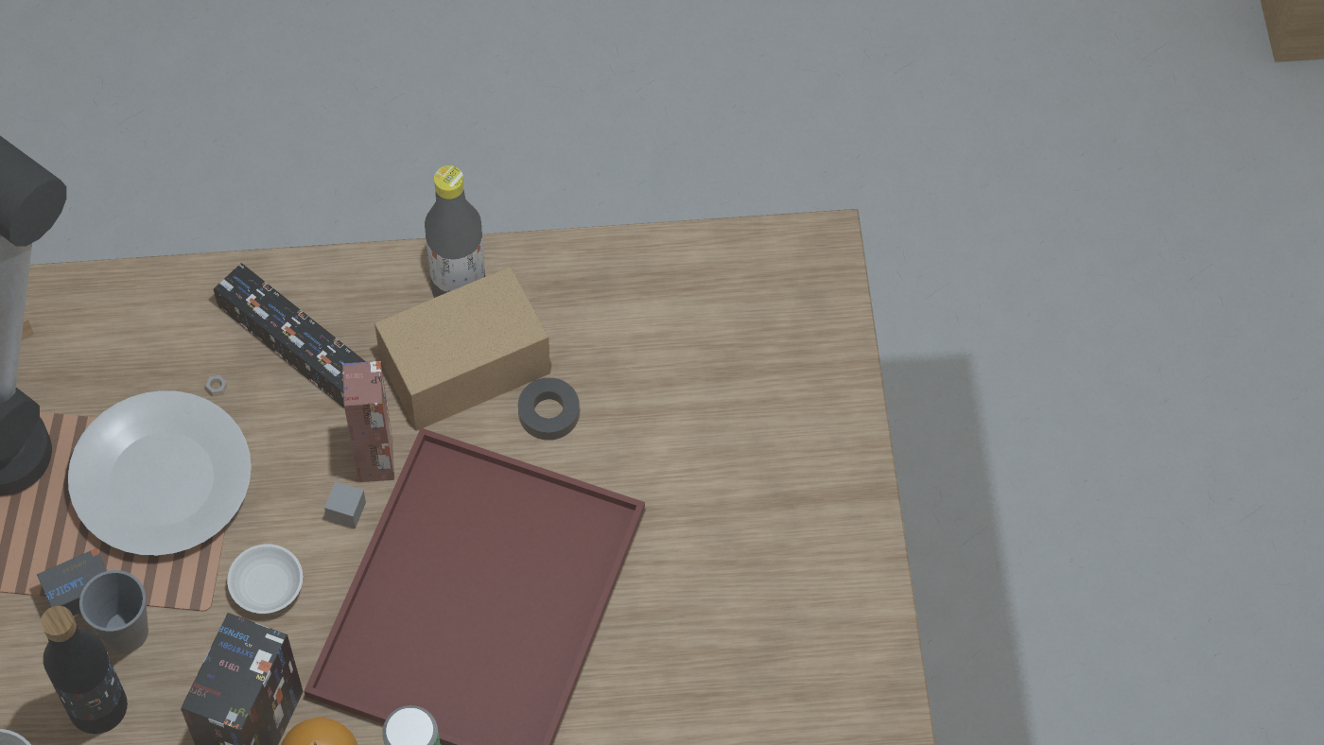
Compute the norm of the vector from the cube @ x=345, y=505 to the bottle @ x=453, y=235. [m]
~0.30m

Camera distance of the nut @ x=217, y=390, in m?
About 2.87m.

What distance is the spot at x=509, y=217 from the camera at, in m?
Somewhere near 3.99m.

